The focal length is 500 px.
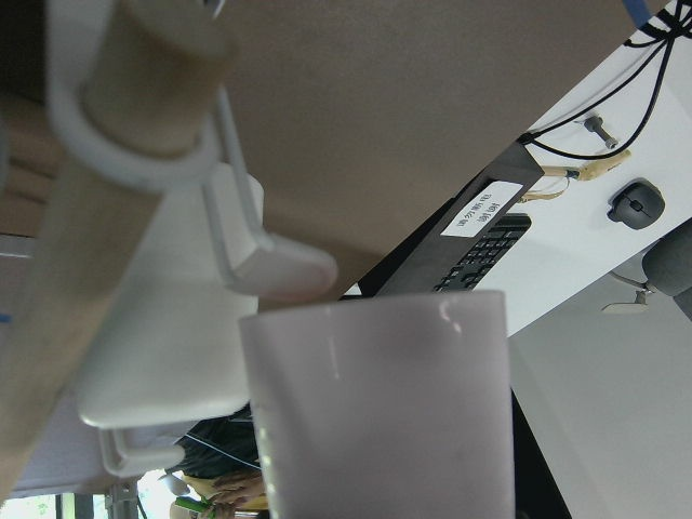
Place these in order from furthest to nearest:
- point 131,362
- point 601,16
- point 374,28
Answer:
point 601,16 → point 374,28 → point 131,362

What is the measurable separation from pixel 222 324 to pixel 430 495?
9.5 centimetres

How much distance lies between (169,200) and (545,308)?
3.109 feet

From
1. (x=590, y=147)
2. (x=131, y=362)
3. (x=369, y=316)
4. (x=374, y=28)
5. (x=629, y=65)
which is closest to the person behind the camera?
(x=369, y=316)

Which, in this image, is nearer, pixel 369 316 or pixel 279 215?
pixel 369 316

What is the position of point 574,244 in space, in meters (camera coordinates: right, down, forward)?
(0.367, -0.021, 0.808)

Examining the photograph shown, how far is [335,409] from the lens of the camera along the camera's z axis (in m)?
0.109

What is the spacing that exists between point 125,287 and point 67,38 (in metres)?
0.101

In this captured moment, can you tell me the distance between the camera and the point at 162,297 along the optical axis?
17.0cm

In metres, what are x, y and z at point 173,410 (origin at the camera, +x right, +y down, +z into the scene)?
(-0.056, 0.050, 0.162)

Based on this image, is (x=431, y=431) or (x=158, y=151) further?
(x=431, y=431)

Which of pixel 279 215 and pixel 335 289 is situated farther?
pixel 335 289

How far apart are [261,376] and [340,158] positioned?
0.225 m

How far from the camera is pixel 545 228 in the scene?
0.729 metres

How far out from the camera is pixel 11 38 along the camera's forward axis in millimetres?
201

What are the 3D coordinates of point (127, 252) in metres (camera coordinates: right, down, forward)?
(-0.033, -0.001, 0.074)

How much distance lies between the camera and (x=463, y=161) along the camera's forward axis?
37.0 centimetres

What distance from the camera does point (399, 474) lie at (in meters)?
0.106

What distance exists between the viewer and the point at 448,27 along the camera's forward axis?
272mm

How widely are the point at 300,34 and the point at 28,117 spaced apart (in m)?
0.133

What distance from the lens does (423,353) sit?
4.25 inches

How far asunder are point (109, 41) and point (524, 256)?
78.5cm

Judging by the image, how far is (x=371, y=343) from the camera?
0.106 m
